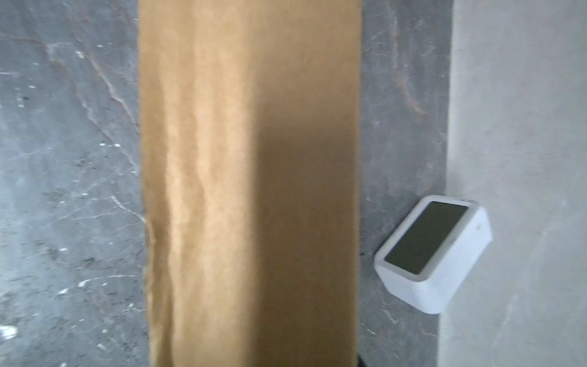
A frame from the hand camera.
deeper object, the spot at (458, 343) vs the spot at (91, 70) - The spot at (458, 343)
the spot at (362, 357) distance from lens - 34.7 cm
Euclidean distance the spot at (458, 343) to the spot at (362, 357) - 21.6 cm
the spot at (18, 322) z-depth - 15.2 cm
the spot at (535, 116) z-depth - 34.6 cm
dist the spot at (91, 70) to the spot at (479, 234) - 41.0 cm
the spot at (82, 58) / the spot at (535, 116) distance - 49.0 cm
